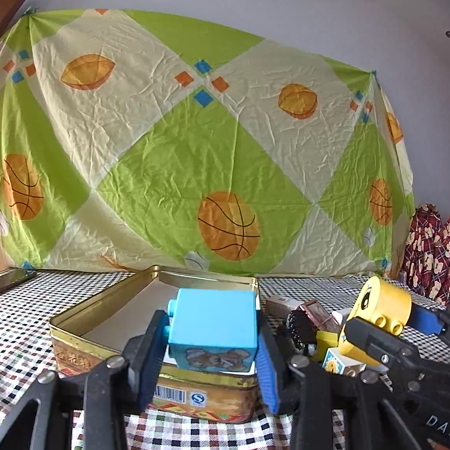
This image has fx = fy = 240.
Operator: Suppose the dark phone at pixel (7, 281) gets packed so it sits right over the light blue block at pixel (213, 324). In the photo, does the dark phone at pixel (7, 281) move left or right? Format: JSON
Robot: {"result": "right"}
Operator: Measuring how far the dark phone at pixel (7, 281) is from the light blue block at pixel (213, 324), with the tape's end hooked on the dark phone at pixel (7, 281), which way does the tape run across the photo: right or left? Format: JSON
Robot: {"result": "right"}
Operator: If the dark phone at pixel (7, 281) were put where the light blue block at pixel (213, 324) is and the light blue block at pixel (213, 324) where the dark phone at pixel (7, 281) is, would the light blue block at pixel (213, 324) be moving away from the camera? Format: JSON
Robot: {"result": "yes"}
